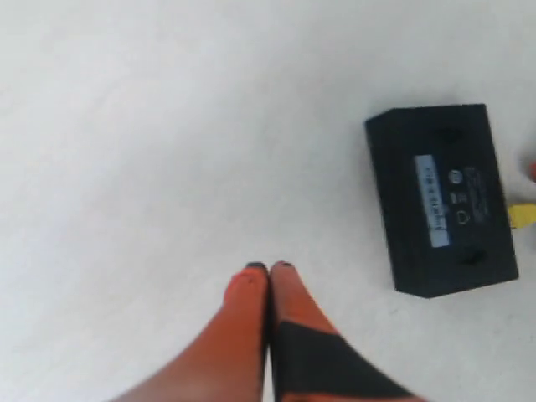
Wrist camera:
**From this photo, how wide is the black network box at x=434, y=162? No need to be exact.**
6cm.

